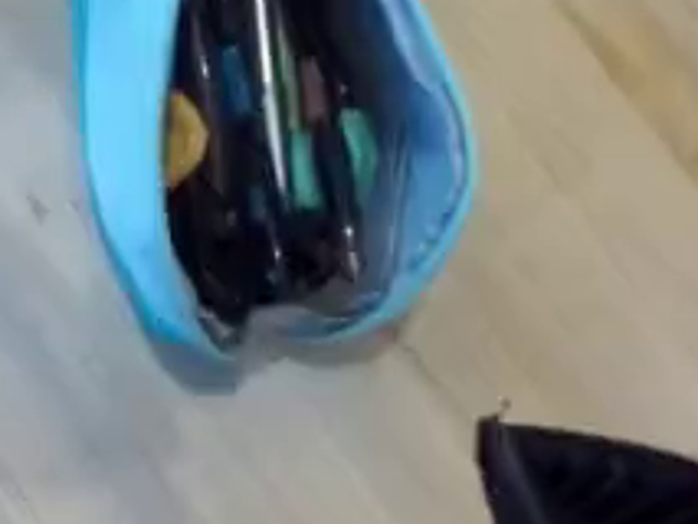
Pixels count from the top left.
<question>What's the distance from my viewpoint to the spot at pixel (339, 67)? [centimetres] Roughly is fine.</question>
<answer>43 cm</answer>
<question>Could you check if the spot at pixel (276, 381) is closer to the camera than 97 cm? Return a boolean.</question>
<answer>True</answer>
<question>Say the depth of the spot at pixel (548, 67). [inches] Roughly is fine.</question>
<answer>19 in</answer>
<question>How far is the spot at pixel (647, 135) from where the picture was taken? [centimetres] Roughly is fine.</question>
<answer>49 cm</answer>
